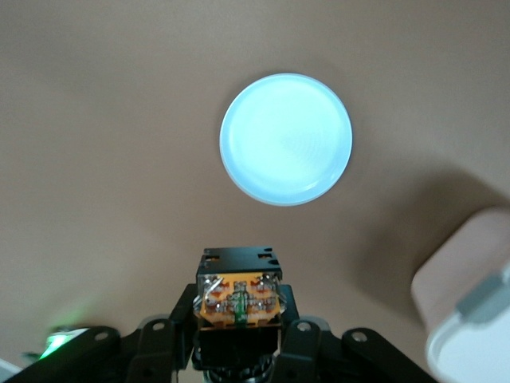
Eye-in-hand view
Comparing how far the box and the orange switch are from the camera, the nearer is the orange switch.
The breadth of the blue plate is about 19 centimetres.
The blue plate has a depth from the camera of 45 centimetres.
